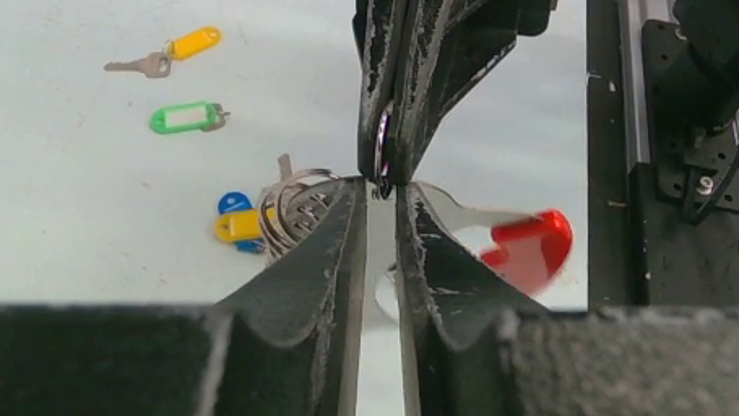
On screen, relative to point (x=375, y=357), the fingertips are higher.
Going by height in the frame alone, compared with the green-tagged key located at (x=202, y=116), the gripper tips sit lower.
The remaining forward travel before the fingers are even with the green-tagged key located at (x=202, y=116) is 23.5 cm.
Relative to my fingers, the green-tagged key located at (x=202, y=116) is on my left.
